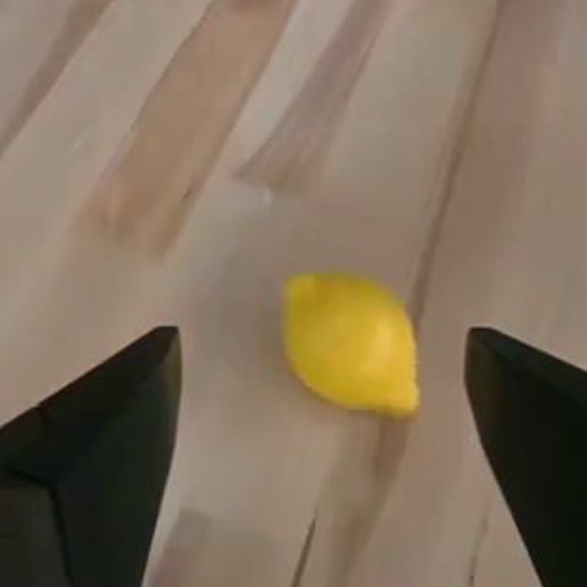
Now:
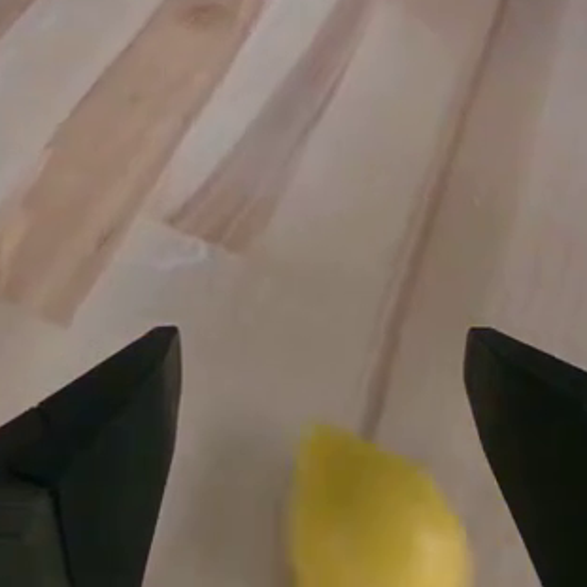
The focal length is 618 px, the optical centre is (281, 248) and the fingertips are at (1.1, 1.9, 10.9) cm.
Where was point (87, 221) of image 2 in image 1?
[174, 180]
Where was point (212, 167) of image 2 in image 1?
[270, 129]
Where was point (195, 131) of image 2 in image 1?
[253, 101]
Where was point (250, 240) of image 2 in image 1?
[307, 186]
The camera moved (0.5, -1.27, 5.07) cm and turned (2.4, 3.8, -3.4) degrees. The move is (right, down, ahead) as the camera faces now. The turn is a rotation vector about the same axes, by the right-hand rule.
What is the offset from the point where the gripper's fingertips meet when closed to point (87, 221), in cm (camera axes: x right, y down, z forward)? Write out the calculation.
In image 1: (174, 180)
Lens distortion: small
With the camera's turn undone = (174, 180) rotated by (-2.4, -3.8, 3.4) degrees = (135, 198)
Parallax in x = 135 − 87 = 48 px
Pixels from centre = 135 − 281 = -146 px
Depth = (focal length × move right − pixels from centre × move ahead) ÷ parallax = (618 × 0.5 − (-146) × 5.07) ÷ 48 = (309 − (-740.22)) ÷ 48 = 1049.22 ÷ 48 = 21.9 cm
Right of the camera = (x − centre x) × depth ÷ focal length = (87 − 281) × 21.9 ÷ 618 = -6.9 cm
Down from the camera = (y − centre y) × depth ÷ focal length = (221 − 248) × 21.9 ÷ 618 = -1.0 cm
From the fingertips = (right, down, depth) − fingertips = (-6.9, -1.0, 21.9) − (1.1, 1.9, 10.9) = (-8.0, -2.9, 11.0) cm
Between the fingers? no
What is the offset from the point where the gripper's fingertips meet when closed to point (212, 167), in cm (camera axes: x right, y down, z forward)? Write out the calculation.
In image 1: (270, 129)
Lens distortion: small
With the camera's turn undone = (270, 129) rotated by (-2.4, -3.8, 3.4) degrees = (235, 154)
Parallax in x = 235 − 212 = 23 px
Pixels from centre = 235 − 281 = -46 px
Depth = (focal length × move right − pixels from centre × move ahead) ÷ parallax = (618 × 0.5 − (-46) × 5.07) ÷ 23 = (309 − (-233.22)) ÷ 23 = 542.22 ÷ 23 = 23.6 cm
Right of the camera = (x − centre x) × depth ÷ focal length = (212 − 281) × 23.6 ÷ 618 = -2.6 cm
Down from the camera = (y − centre y) × depth ÷ focal length = (167 − 248) × 23.6 ÷ 618 = -3.1 cm
From the fingertips = (right, down, depth) − fingertips = (-2.6, -3.1, 23.6) − (1.1, 1.9, 10.9) = (-3.7, -5.0, 12.7) cm
Between the fingers? no
